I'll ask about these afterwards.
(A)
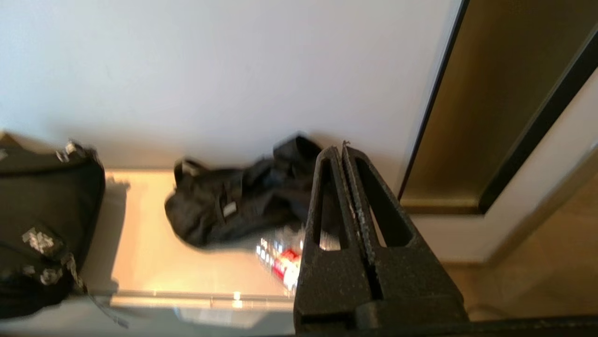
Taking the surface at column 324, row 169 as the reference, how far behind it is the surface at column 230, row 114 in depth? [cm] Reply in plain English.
The front-to-back separation from the surface at column 324, row 169 back to the surface at column 230, row 114 is 58 cm.
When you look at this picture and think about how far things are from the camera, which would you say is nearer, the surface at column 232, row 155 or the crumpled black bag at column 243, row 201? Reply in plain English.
Between the surface at column 232, row 155 and the crumpled black bag at column 243, row 201, the one that comes first in depth is the crumpled black bag at column 243, row 201.
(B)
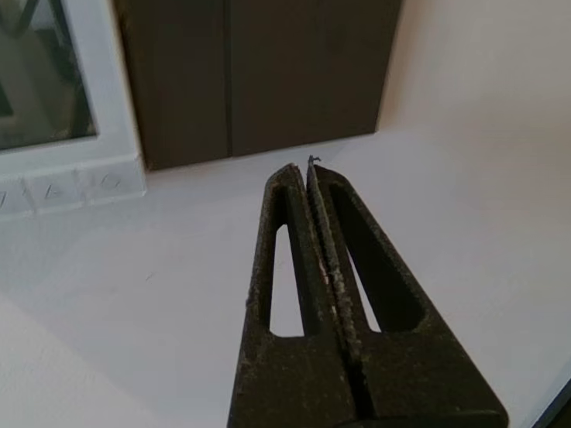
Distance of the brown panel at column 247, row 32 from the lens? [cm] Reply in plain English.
In this image, the depth of the brown panel at column 247, row 32 is roughly 15 cm.
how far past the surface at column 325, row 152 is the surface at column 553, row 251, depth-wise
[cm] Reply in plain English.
Relative to the surface at column 325, row 152, the surface at column 553, row 251 is further back by 10 cm.
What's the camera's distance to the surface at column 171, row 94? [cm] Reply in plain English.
The surface at column 171, row 94 sits 15 cm from the camera.
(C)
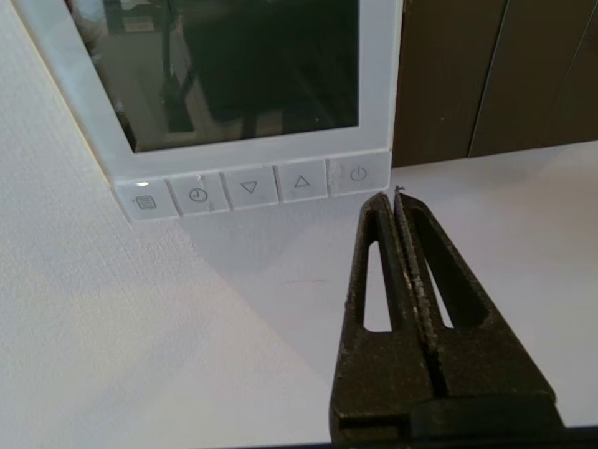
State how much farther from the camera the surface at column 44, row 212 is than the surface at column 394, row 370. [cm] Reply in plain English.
Depth-wise, the surface at column 44, row 212 exceeds the surface at column 394, row 370 by 8 cm.
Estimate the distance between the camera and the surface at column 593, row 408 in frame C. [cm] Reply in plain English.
The surface at column 593, row 408 in frame C appears at a camera distance of 38 cm.
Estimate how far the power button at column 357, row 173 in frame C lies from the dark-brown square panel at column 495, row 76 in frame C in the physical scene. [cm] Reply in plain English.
Going straight from the dark-brown square panel at column 495, row 76 in frame C to the power button at column 357, row 173 in frame C covers 5 cm.
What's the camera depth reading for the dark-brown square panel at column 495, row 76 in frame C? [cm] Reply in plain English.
The dark-brown square panel at column 495, row 76 in frame C is at a depth of 12 cm.
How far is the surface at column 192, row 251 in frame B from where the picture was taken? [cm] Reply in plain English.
The distance between the lens and the surface at column 192, row 251 in frame B is 22 cm.
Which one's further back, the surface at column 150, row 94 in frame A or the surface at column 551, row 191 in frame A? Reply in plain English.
For the surface at column 150, row 94 in frame A versus the surface at column 551, row 191 in frame A, the deeper object is the surface at column 551, row 191 in frame A.
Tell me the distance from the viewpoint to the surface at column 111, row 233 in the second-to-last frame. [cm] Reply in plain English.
The distance between the lens and the surface at column 111, row 233 in the second-to-last frame is 20 cm.
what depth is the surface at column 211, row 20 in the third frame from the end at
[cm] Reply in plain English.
The camera sees the surface at column 211, row 20 in the third frame from the end at a depth of 54 cm.
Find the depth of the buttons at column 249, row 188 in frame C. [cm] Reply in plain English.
The photo places the buttons at column 249, row 188 in frame C at a depth of 14 cm.
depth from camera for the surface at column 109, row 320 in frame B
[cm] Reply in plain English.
Seen from the camera, the surface at column 109, row 320 in frame B lies at a depth of 23 cm.
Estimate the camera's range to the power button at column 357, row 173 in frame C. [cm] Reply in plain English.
The power button at column 357, row 173 in frame C has a depth from the camera of 14 cm.
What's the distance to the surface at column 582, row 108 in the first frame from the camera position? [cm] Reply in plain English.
The surface at column 582, row 108 in the first frame is at a depth of 64 cm.
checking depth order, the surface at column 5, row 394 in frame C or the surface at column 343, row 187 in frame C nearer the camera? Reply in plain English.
Of the surface at column 5, row 394 in frame C and the surface at column 343, row 187 in frame C, the camera is closer to the surface at column 343, row 187 in frame C.
